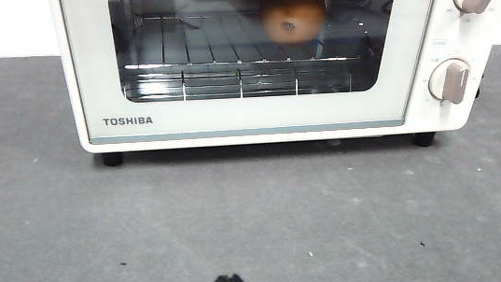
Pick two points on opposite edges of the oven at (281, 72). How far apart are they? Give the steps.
Real span ≈ 35.7 cm
Edges: (64, 72), (483, 72)
Span in the image = 483 − 64 = 419 px
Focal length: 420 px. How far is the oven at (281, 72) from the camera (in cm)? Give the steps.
Depth = focal length × real span / span in the image = 420 × 35.7 / 419 = 35.8 cm
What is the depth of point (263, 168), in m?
0.405
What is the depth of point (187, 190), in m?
0.376
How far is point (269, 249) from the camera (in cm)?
30.9
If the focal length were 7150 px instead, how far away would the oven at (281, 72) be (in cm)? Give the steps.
Depth = focal length × real span / span in the image = 7150 × 35.7 / 419 = 609.2 cm
